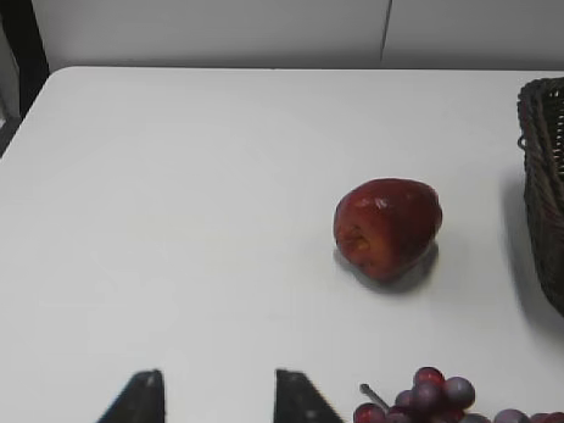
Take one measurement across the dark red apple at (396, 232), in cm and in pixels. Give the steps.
Real size: about 7.1 cm
Opposite edges: (333, 232), (437, 232)
Size in the image = 437 - 333 = 104 px
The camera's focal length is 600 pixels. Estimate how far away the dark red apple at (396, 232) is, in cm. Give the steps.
Distance from the camera = focal length * real size / size in the image = 600 * 7.1 / 104 = 41.0 cm
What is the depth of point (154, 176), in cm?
54.8
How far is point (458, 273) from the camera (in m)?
0.45
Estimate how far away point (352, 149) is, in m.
0.55
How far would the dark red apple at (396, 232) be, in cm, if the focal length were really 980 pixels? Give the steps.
Distance from the camera = focal length * real size / size in the image = 980 * 7.1 / 104 = 66.9 cm
